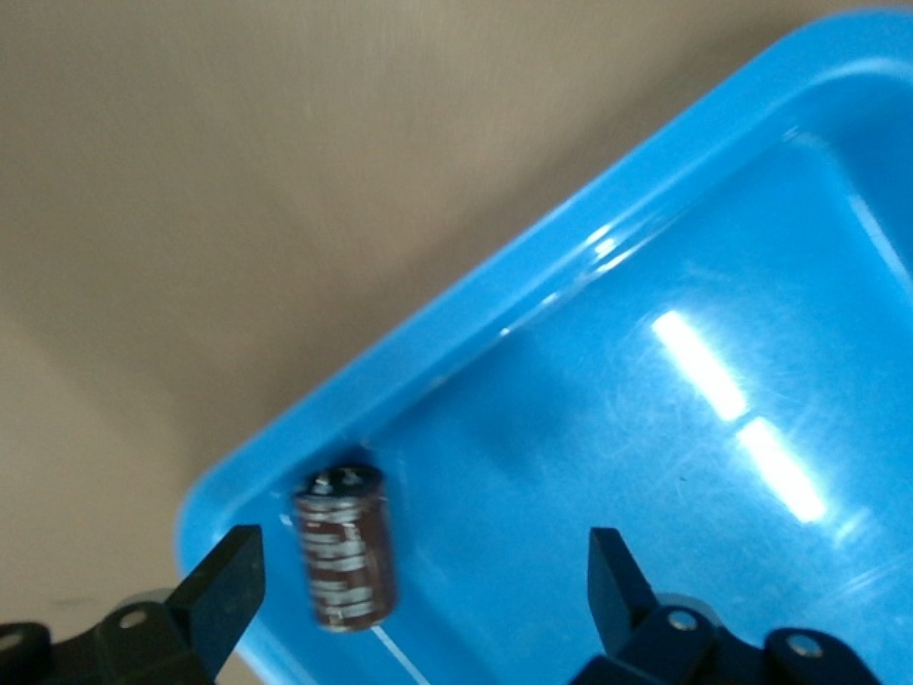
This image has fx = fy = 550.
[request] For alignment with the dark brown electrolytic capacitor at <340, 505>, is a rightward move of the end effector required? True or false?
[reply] False
